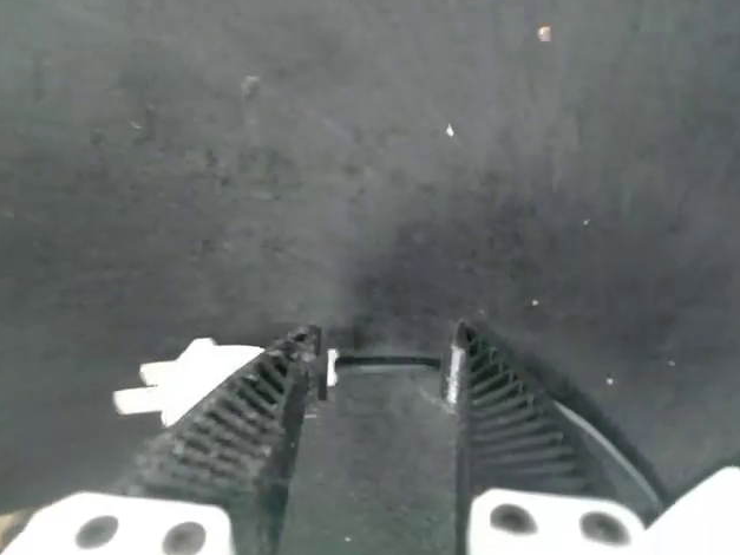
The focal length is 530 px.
(1) Compute the depth of the surface at (550, 344) in camera coordinates.
A: 13.3 centimetres
B: 6.9 centimetres
Solution: A
(2) Tell me how far it is between the surface at (288, 60) and the surface at (416, 457).
A: 18.9 centimetres
B: 10.7 centimetres
C: 33.7 centimetres
Solution: B
(3) Estimate the distance from the camera to the surface at (149, 299).
A: 13.9 centimetres
B: 7.1 centimetres
Solution: A
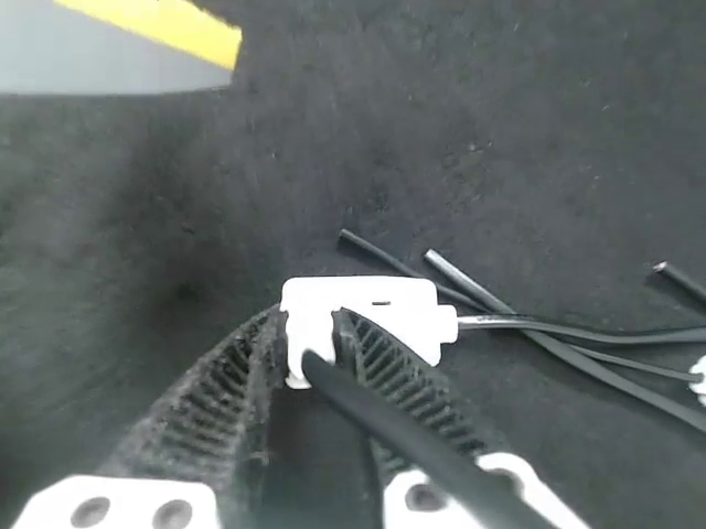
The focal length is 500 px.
(4) Compute the depth of the surface at (474, 98) in camera coordinates.
A: 9.1 centimetres
B: 19.7 centimetres
Solution: B
(5) Tell me how far it is between the surface at (444, 65) and the surface at (349, 248).
A: 16.4 centimetres
B: 8.3 centimetres
Solution: B
(6) Estimate the distance from the camera to the surface at (444, 65).
A: 42.0 centimetres
B: 19.8 centimetres
C: 4.4 centimetres
D: 9.3 centimetres
Solution: B
